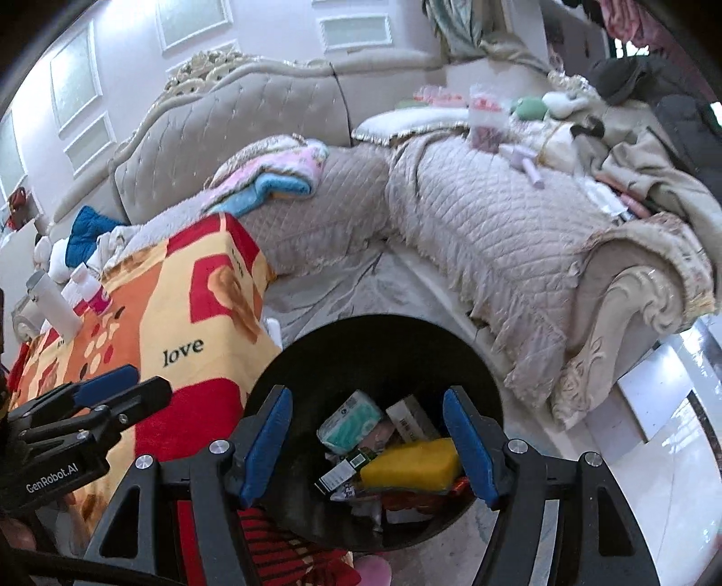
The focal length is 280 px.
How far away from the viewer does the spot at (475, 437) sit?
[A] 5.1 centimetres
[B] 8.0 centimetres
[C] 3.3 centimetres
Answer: [B]
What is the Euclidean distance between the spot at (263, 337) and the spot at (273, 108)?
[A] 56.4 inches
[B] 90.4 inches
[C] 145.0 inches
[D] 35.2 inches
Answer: [A]
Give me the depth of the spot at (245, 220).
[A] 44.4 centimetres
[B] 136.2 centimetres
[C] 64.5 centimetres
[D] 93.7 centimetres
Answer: [D]
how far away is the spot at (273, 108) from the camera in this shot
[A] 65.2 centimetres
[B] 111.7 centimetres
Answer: [B]
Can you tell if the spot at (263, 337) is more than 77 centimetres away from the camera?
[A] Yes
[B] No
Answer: [B]
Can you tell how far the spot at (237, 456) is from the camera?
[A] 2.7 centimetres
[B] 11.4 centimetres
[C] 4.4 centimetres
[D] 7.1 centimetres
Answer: [D]
